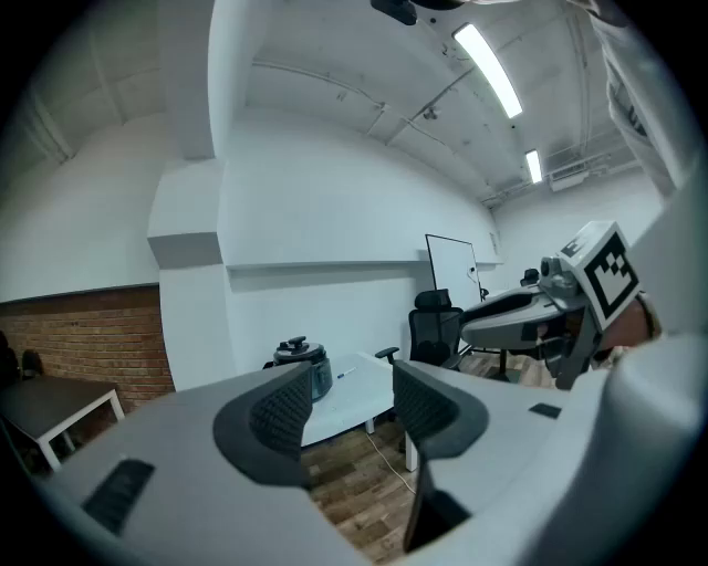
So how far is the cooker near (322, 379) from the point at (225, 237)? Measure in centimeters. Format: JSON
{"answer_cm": 96.6}
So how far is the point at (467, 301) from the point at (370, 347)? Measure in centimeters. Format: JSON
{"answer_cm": 135.6}
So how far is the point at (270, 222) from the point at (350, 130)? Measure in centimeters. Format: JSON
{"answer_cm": 155.3}
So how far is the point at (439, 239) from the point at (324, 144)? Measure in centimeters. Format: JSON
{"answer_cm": 153.2}
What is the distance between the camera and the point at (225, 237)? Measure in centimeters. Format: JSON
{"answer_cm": 85.0}
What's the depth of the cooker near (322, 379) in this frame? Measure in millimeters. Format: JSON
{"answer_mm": 647}
